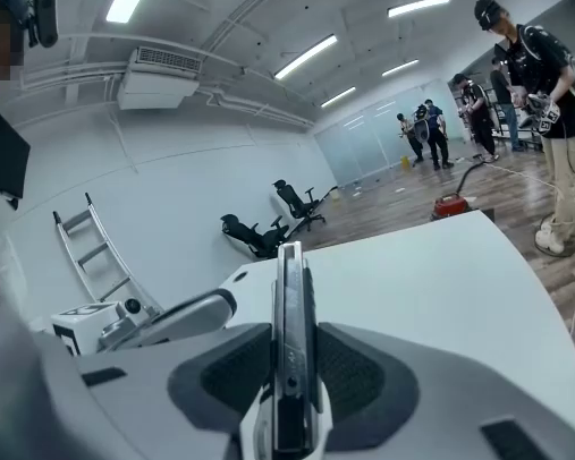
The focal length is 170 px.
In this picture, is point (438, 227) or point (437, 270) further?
point (438, 227)

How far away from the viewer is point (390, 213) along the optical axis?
2.26 metres

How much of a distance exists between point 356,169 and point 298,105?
9.433 feet

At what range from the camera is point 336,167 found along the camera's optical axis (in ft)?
18.38

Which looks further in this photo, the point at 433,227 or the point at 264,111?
the point at 264,111

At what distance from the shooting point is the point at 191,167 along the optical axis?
7.456ft

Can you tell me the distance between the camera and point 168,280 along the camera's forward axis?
162.9 cm

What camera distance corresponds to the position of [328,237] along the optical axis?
268.4 cm

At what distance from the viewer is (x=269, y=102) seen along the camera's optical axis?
4.00 m

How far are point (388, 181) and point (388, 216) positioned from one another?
2.12 m

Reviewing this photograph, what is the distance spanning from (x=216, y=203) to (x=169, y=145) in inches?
43.55

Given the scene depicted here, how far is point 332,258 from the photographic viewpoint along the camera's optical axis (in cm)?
42.4

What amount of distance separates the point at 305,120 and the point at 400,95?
3283 millimetres

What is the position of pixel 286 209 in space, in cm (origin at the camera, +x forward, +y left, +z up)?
(376.3, 2.6, 46.8)

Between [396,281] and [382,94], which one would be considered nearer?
[396,281]

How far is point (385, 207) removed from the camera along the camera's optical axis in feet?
8.31

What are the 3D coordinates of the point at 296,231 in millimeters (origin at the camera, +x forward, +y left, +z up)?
(3796, -203, -37)

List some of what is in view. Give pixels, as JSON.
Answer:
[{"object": "utility knife", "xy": [289, 326]}]
